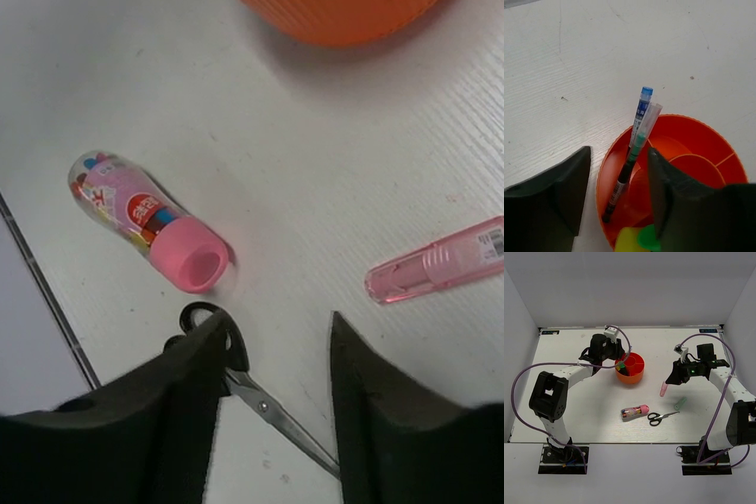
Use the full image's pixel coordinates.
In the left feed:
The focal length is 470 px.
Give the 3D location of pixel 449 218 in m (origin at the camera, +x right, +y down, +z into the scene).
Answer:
(0.107, -0.019, 0.245)

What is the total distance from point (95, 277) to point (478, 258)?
0.977 feet

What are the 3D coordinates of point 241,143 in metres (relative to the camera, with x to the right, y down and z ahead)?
(-0.006, -0.073, 0.321)

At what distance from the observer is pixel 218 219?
33.0 centimetres

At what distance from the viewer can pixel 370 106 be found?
27.1 centimetres

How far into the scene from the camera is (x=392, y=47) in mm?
265

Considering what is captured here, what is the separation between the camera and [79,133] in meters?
0.41

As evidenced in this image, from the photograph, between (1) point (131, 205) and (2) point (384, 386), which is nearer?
(2) point (384, 386)

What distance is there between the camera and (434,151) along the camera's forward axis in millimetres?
250

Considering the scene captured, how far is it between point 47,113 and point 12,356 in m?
0.23

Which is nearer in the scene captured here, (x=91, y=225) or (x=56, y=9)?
(x=91, y=225)

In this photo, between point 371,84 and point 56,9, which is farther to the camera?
point 56,9

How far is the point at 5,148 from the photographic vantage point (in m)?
0.47

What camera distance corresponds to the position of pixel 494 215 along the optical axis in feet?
0.76

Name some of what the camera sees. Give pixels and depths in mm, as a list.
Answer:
- black-handled scissors [274, 408]: 300 mm
- pink tube [446, 261]: 232 mm

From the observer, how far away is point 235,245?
0.32 m

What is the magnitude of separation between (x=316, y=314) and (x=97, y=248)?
0.667ft

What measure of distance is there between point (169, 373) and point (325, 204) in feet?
0.68
